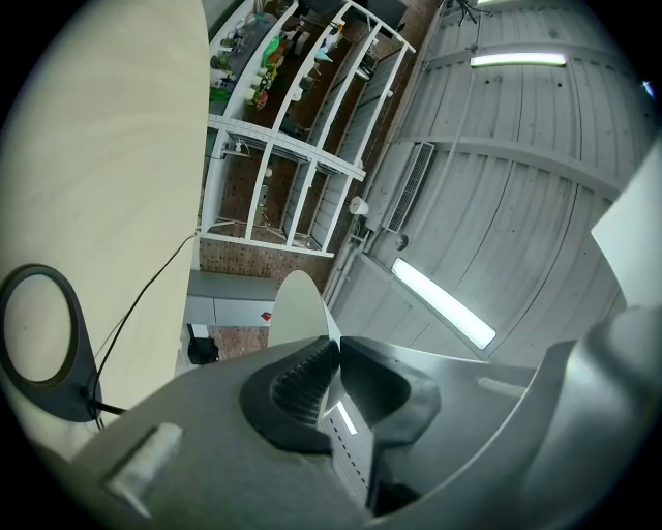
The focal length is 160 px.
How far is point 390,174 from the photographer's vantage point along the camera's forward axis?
187.8 cm

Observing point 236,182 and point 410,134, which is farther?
point 410,134

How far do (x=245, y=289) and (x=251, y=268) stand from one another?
35.9 centimetres

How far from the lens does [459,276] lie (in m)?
1.313

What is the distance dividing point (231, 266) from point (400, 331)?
2.413m

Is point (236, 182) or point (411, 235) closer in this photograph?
point (236, 182)

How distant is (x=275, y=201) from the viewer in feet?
5.935

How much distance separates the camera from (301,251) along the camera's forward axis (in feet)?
5.231

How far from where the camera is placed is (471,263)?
1234mm

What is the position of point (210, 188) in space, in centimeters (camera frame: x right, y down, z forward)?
(-98.8, -59.0, 100.8)

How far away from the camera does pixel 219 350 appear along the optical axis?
259.4cm

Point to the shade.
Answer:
[298, 305]

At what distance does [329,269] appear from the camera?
270.7 centimetres

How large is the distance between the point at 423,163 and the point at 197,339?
14.820 ft

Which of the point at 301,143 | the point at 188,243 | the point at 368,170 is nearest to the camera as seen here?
the point at 188,243

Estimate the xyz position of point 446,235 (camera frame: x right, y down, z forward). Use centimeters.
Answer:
(124.0, -28.8, 148.4)

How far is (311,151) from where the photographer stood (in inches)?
46.36

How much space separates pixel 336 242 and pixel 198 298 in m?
2.048
